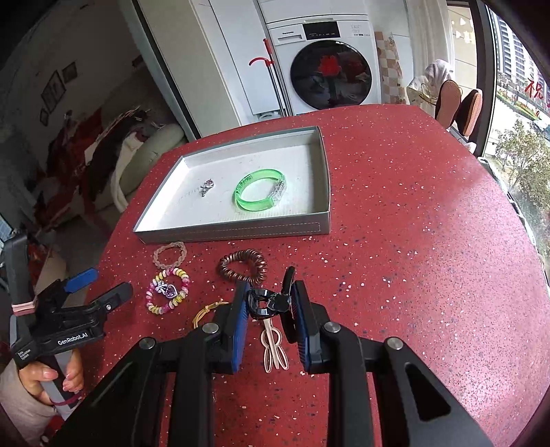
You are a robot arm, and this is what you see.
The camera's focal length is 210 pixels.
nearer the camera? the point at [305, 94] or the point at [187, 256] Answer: point at [187, 256]
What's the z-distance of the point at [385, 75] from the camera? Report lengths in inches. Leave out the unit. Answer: 35.1
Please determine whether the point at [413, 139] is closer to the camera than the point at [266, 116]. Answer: Yes
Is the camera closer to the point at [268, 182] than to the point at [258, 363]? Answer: No
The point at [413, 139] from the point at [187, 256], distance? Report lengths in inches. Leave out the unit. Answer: 17.2
